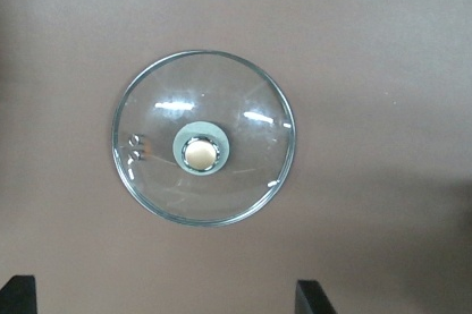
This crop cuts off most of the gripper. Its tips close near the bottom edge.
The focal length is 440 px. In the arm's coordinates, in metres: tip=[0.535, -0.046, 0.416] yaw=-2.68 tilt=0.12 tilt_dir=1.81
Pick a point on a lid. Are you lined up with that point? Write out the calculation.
Lid: at (202, 99)
Spot straight below the gripper: (194, 121)
Offset right in the image ≈ 0.010 m
Offset up in the image ≈ 0.025 m
Image right, in the arm's axes = (cos(yaw), sin(yaw)) = (cos(-2.68), sin(-2.68)) = (-0.895, -0.445)
Image up, in the arm's axes = (-sin(yaw), cos(yaw)) = (0.445, -0.895)
Move = offset right × image right + offset up × image up = 0.010 × (-0.895, -0.445) + 0.025 × (0.445, -0.895) = (0.002, -0.027) m
Goal = tip + move = (0.535, -0.046) + (0.002, -0.027) = (0.537, -0.073) m
Distance to move = √(0.002² + (-0.027)²) = 0.027 m
Lined up (within 0.02 m)? 0.027 ≥ 0.02, so no
